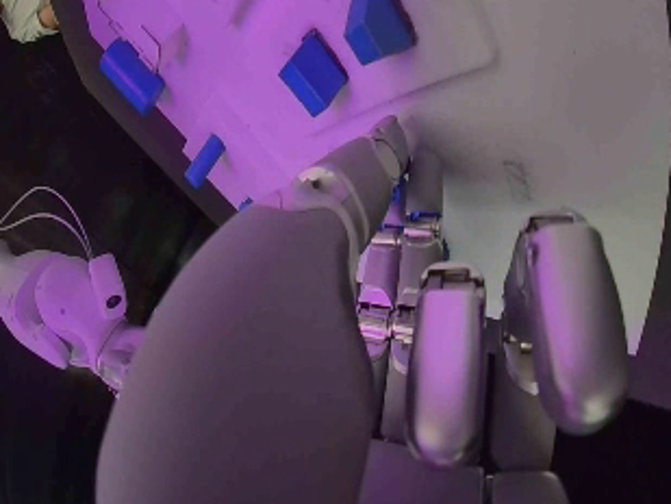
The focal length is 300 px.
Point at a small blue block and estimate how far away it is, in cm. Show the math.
Location: (311, 72)
Edges: (293, 52), (335, 94)
Apparent size = sqrt((335 - 293)**2 + (94 - 52)**2) = 59 px
Physical size ~ 2.1 cm
Distance from the camera = focal length * physical size / apparent size = 300 * 2.1 / 59 = 10.7 cm
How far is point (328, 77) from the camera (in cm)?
10.8
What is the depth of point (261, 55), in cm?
13.4
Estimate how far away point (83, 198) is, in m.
1.051
